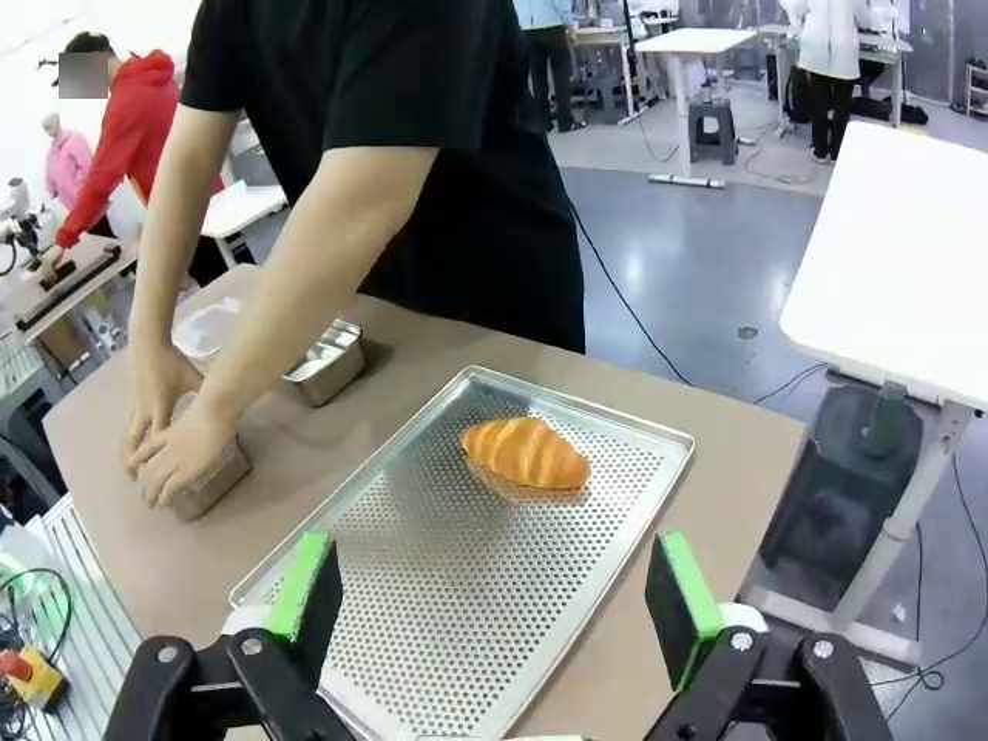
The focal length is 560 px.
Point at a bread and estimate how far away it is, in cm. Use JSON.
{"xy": [519, 448], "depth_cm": 53.4}
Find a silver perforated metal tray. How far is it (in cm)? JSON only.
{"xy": [479, 575], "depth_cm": 48.6}
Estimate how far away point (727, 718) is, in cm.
7.3
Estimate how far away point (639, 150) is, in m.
3.789
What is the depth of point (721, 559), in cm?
44.5
